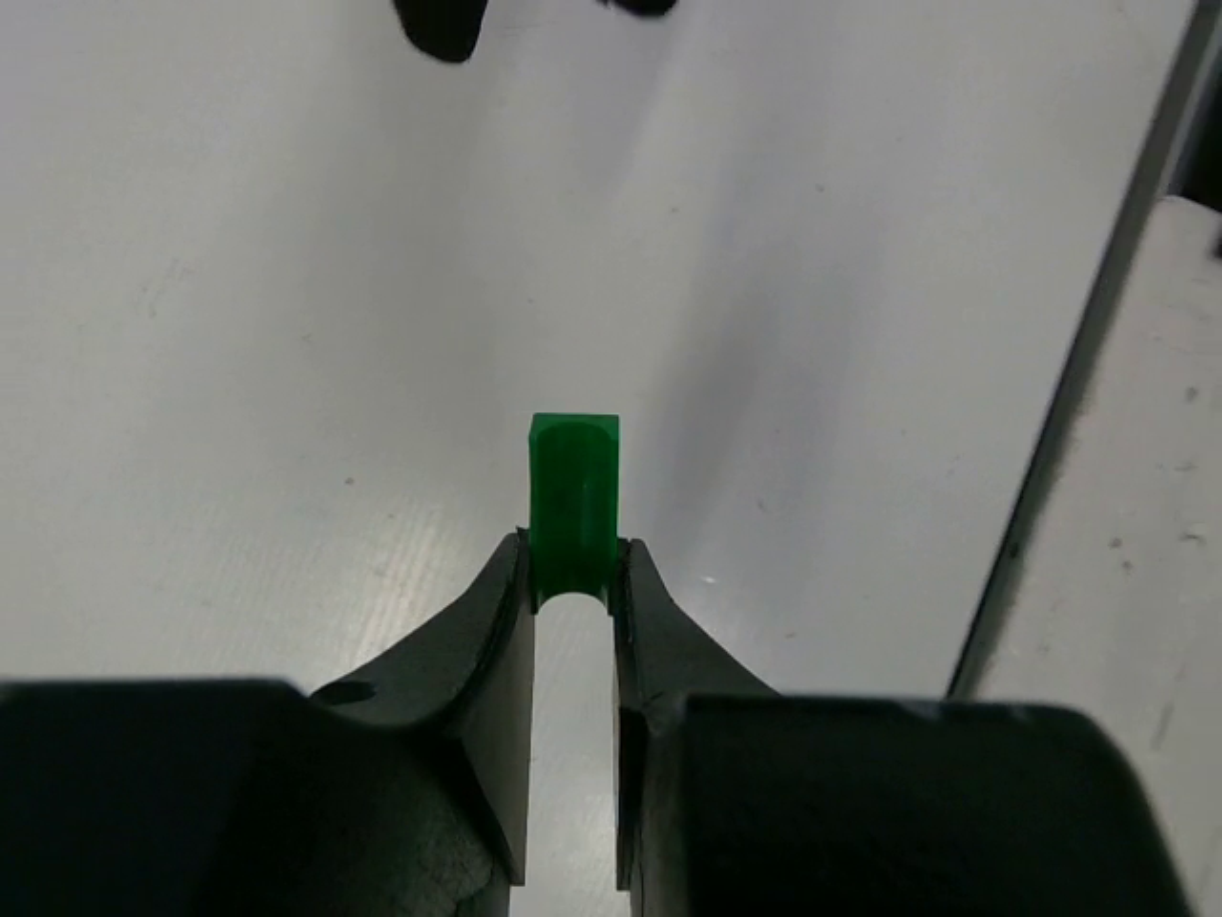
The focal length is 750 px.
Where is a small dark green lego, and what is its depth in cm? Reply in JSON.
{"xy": [573, 501], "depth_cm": 13.2}
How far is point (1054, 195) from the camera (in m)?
0.35
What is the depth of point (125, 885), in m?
0.03
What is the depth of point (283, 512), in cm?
31.6
